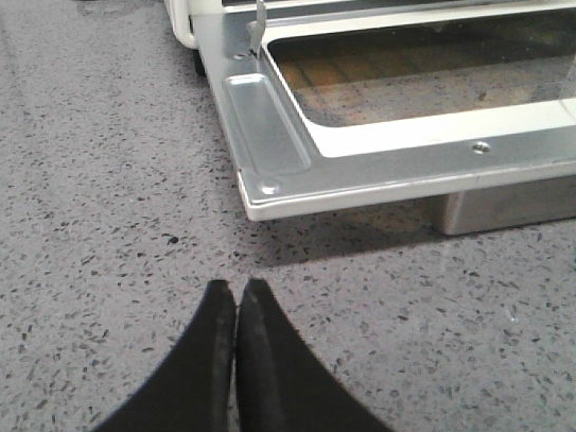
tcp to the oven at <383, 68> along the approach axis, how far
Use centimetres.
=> About 20.0 centimetres
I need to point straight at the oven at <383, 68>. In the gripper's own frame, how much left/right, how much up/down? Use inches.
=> 3.4 inches right and 0.8 inches up
